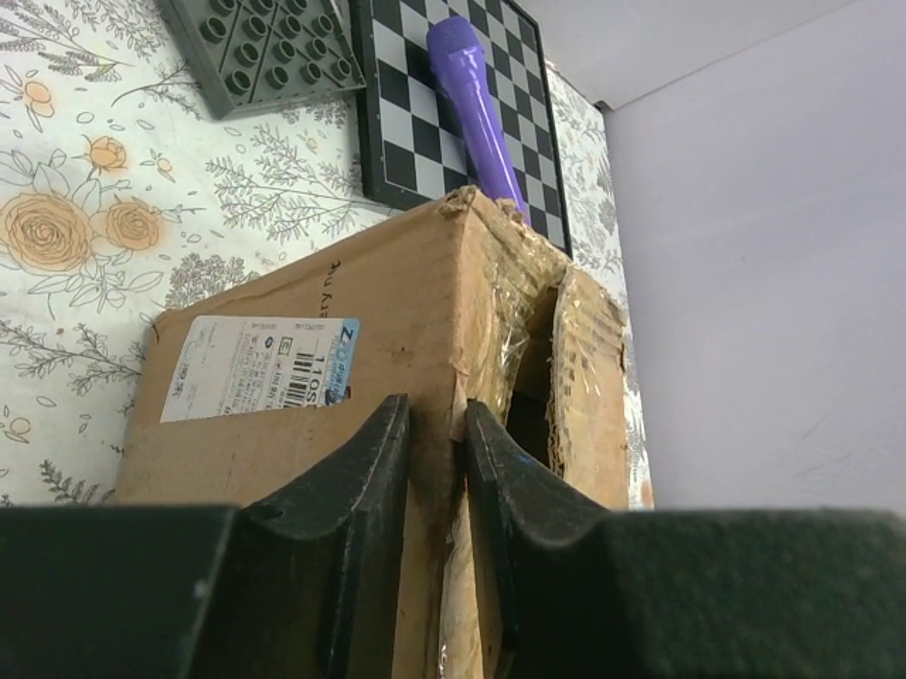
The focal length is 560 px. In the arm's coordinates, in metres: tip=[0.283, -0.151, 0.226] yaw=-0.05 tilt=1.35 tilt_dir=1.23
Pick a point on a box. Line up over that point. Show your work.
Box: at (470, 307)
Where the gripper would land: (139, 461)
Error right in the image: about 0.001 m
Error up in the image: about 0.027 m
Image right, in the arm's axes = (cos(yaw), sin(yaw)) = (cos(-0.05), sin(-0.05)) = (0.999, -0.050)
Image up, in the arm's axes = (-sin(yaw), cos(yaw)) = (0.050, 0.999)
Move = error right * image right + error up * image up = 0.001 * (0.999, -0.050) + 0.027 * (0.050, 0.999) = (0.002, 0.027) m
Goal = tip + move = (0.283, -0.151) + (0.002, 0.027) = (0.285, -0.124) m
Distance to move = sqrt(0.002^2 + 0.027^2) = 0.027 m
Lined up before moving (within 0.02 m)? 0.027 >= 0.02, so no
